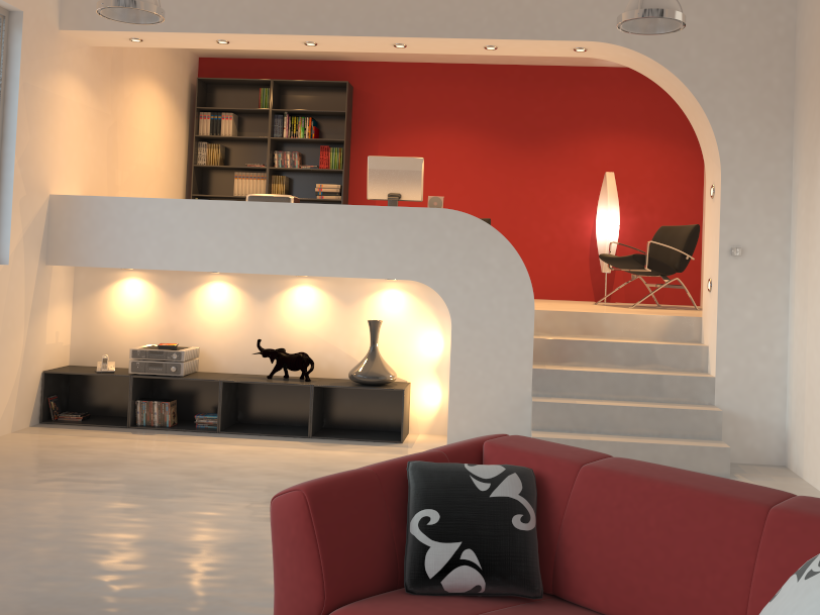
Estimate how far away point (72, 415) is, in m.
6.941
